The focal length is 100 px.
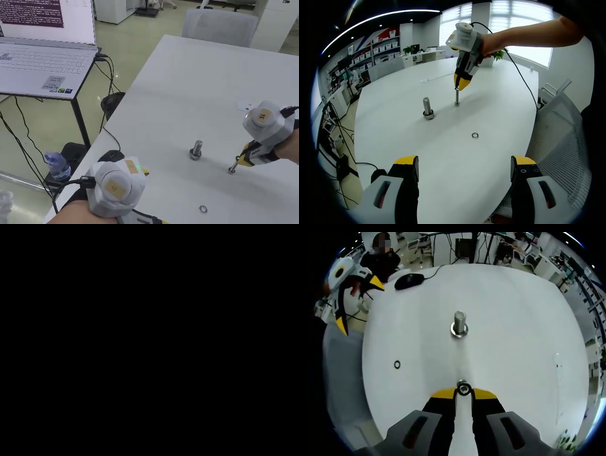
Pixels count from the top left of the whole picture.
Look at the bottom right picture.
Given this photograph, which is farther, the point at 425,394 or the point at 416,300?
the point at 416,300

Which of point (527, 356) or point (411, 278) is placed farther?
point (411, 278)

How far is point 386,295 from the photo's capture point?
0.244 meters

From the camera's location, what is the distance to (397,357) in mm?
189

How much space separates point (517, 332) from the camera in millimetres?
223

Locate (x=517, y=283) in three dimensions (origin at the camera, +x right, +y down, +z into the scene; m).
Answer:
(0.237, -0.258, 0.294)

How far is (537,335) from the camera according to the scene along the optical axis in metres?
0.226

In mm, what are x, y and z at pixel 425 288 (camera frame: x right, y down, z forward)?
(-105, -176, 251)

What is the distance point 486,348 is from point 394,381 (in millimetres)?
216

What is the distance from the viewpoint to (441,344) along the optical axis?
20.4 cm

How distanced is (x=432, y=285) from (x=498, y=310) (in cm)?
21.1

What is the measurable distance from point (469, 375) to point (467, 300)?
18.7cm

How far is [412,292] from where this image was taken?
0.245m

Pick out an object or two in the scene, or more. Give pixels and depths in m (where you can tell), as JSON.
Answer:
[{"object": "metal ring", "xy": [459, 331]}, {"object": "black mouse", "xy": [409, 280], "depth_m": 0.233}, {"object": "small washer", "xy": [463, 387], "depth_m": 0.124}]

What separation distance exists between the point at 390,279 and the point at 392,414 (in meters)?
1.009

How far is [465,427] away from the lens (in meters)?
0.154

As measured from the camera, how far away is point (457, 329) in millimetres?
182
